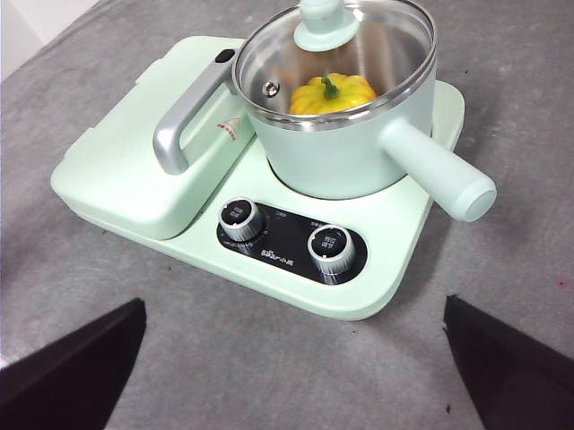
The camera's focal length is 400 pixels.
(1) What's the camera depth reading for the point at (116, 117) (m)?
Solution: approx. 0.436 metres
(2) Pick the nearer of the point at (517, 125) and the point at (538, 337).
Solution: the point at (538, 337)
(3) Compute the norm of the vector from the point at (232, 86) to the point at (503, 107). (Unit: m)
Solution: approx. 0.281 metres
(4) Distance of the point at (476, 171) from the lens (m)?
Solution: approx. 0.244 metres
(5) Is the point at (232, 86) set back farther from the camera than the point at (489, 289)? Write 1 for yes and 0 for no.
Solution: 1
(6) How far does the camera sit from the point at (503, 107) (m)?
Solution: approx. 0.426 metres
